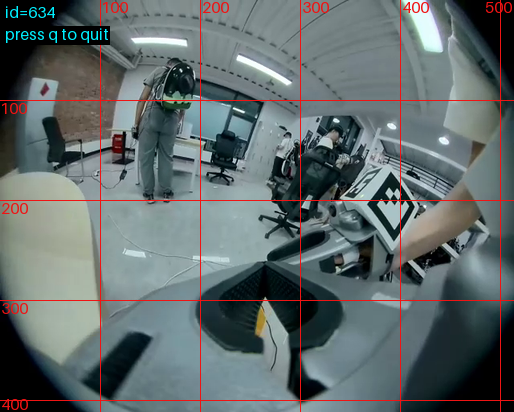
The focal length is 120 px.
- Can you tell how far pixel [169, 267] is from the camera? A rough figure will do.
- 0.7 metres
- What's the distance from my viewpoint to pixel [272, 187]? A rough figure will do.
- 3.6 metres
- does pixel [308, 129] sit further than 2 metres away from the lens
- Yes
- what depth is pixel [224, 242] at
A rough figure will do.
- 1.2 metres
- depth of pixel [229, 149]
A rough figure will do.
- 2.7 metres
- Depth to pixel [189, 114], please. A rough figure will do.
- 3.0 metres
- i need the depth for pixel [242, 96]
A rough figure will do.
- 3.3 metres
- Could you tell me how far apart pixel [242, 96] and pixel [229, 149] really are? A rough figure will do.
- 2.4 metres
